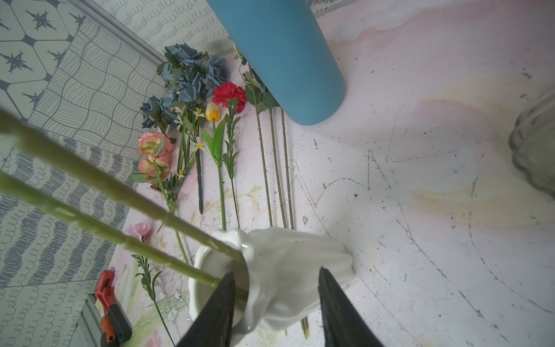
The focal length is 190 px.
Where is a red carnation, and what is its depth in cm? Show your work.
Location: (230, 93)
Endpoints: (215, 89), (245, 102)
Span in pixels = √((245 − 215)² + (102 − 89)²) = 33 px
Physical span ≈ 6.4 cm
Distance from the camera = focal length × physical span / span in pixels = 190 × 6.4 / 33 = 36.8 cm
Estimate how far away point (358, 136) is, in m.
0.27
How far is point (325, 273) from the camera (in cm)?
8.8
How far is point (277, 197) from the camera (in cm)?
31.3
